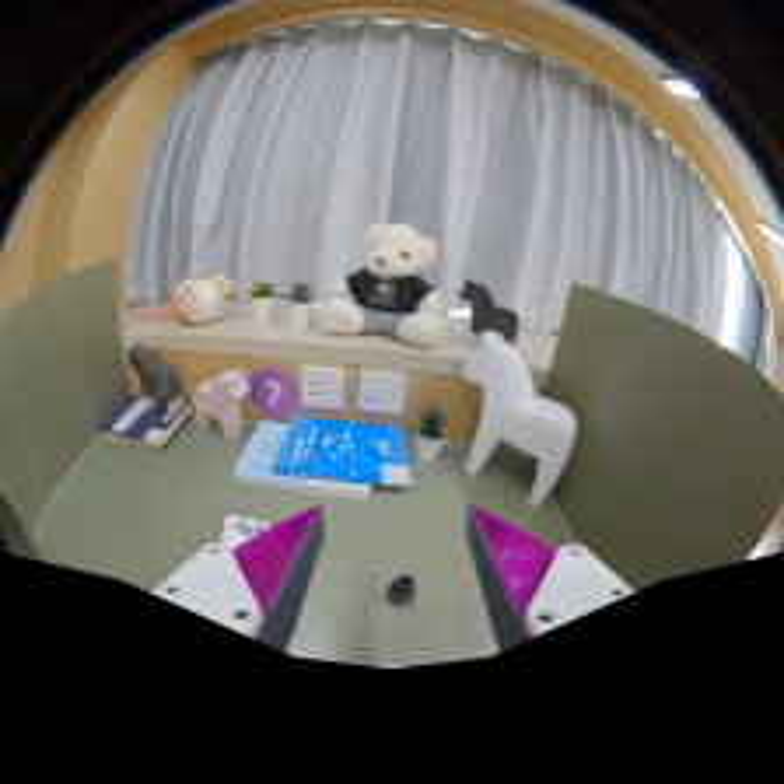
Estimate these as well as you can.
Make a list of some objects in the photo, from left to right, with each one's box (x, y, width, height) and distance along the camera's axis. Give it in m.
black horse figurine: [130, 343, 56, 81]; 0.509 m
round plush toy: [140, 276, 94, 50]; 0.565 m
pink elephant figurine: [192, 371, 56, 70]; 0.525 m
white game controller: [220, 514, 50, 36]; 0.316 m
light blue book: [234, 420, 137, 77]; 0.508 m
purple round sign: [248, 368, 53, 52]; 0.603 m
potted green plant: [252, 280, 24, 42]; 0.645 m
blue book: [273, 416, 137, 70]; 0.543 m
potted green plant: [287, 280, 25, 49]; 0.625 m
round plush toy: [318, 224, 126, 126]; 0.599 m
small black object: [385, 574, 31, 32]; 0.295 m
potted green plant: [416, 402, 32, 60]; 0.580 m
black horse figurine: [458, 280, 60, 63]; 0.610 m
white horse figurine: [462, 332, 116, 176]; 0.486 m

